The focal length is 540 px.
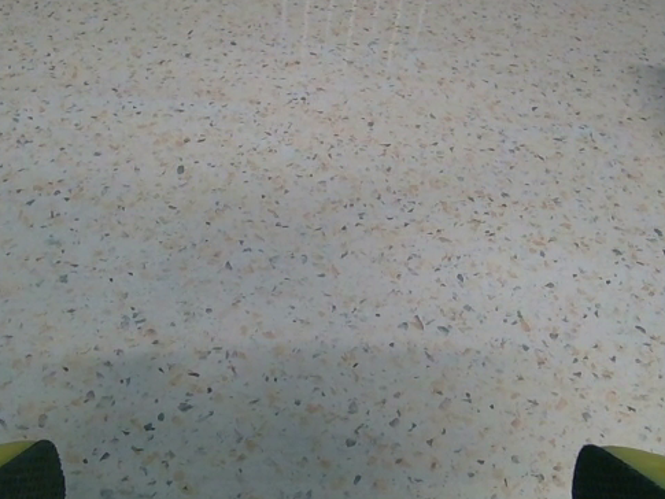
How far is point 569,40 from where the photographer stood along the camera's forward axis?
1.125ft

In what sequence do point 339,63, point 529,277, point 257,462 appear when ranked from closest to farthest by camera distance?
point 257,462 < point 529,277 < point 339,63

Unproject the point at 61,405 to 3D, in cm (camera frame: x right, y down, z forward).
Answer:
(-8.5, 4.9, 16.0)

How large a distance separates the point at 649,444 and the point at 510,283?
72 mm

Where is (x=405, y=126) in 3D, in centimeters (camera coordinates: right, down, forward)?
(3.6, -6.0, 26.9)

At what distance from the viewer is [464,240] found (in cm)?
22.4

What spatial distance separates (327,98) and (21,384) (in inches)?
7.54

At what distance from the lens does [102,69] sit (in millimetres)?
273

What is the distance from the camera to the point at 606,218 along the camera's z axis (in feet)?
0.795

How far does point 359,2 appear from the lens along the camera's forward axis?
0.347 metres

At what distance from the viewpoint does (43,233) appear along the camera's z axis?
202 millimetres

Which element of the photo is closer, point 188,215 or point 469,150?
point 188,215

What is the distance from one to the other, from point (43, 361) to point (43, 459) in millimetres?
97

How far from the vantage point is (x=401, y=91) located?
288 mm

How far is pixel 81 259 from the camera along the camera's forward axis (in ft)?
0.645

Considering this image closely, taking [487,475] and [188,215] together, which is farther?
[188,215]

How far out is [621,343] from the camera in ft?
0.656

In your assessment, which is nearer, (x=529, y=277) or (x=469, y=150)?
(x=529, y=277)

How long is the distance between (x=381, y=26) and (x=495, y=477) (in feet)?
0.869

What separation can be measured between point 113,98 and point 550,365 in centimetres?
22.9

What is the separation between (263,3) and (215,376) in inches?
9.90

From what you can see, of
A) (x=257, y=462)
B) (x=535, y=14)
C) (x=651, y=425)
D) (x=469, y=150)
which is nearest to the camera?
(x=257, y=462)

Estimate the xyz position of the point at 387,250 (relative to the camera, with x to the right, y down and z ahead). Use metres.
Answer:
(0.022, 0.000, 0.216)
